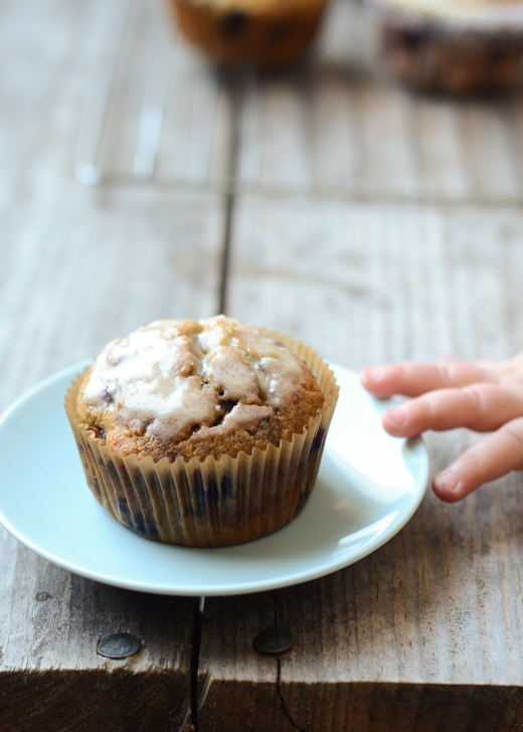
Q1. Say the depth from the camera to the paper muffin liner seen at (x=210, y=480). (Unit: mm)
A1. 283 millimeters

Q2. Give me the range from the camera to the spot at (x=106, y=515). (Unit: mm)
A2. 299 millimeters

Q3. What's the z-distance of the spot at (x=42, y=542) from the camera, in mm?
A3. 279 millimeters

